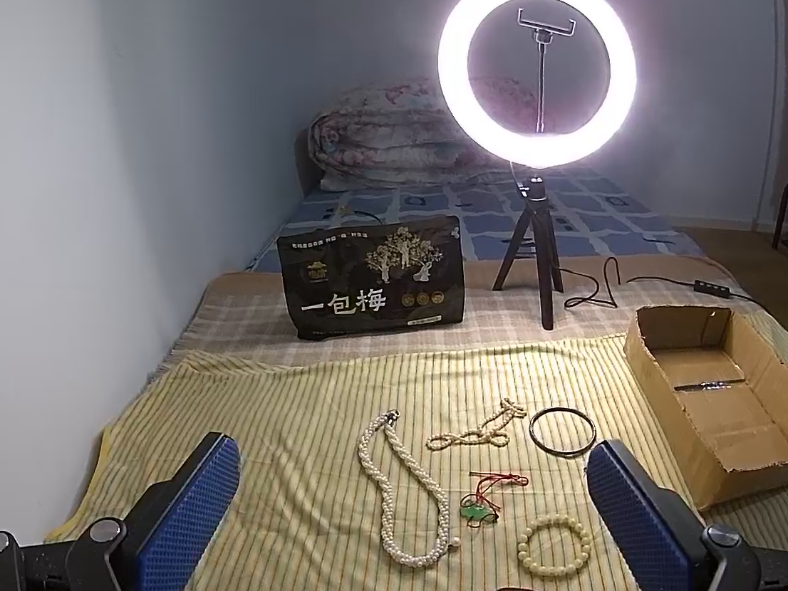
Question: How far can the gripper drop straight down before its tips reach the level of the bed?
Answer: 23.3 cm

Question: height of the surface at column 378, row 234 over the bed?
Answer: 13.0 cm

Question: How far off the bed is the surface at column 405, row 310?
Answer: 2.5 cm

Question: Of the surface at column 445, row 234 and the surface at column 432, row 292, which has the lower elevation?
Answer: The surface at column 432, row 292

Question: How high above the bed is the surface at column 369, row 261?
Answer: 9.5 cm

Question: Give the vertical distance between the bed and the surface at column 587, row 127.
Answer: 26.2 cm

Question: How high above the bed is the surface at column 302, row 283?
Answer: 7.7 cm

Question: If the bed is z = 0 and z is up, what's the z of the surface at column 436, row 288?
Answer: 5.1 cm

